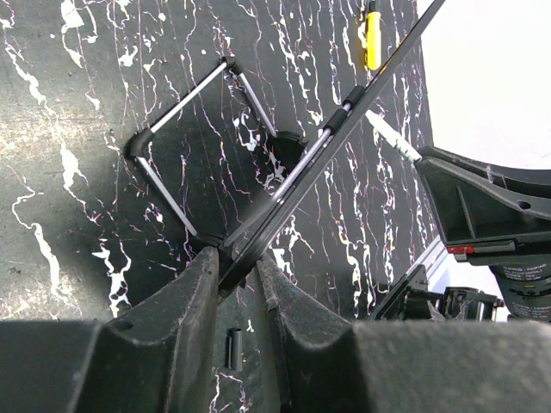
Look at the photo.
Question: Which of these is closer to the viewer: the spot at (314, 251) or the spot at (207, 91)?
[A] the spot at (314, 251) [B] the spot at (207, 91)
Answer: [B] the spot at (207, 91)

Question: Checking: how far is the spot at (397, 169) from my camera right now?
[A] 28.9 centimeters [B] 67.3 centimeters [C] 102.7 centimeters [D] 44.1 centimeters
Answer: [B] 67.3 centimeters

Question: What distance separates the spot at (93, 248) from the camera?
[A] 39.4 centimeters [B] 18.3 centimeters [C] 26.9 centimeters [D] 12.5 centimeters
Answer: [C] 26.9 centimeters

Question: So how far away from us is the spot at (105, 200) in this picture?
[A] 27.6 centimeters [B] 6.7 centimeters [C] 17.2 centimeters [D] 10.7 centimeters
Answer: [A] 27.6 centimeters

